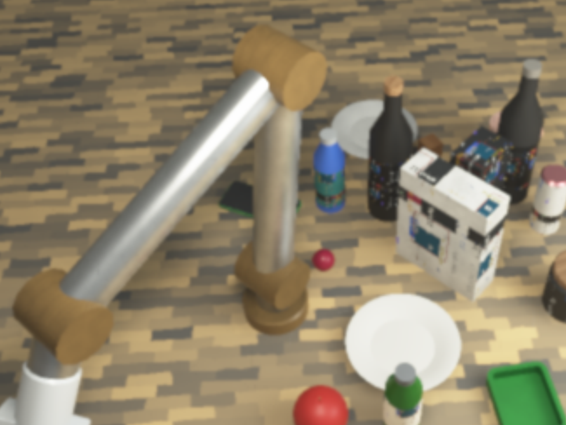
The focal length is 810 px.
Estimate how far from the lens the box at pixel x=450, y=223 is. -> It's 1.27 metres away.
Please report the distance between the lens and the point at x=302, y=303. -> Depth: 1.34 metres.
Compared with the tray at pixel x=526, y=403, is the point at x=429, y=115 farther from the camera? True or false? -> True
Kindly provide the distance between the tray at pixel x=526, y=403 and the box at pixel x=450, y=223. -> About 0.29 metres apart.
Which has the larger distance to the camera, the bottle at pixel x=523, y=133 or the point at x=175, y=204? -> The bottle at pixel x=523, y=133 is further away.
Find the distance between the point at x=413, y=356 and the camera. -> It's about 1.29 metres away.
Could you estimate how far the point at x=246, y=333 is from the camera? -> 1.35 metres.
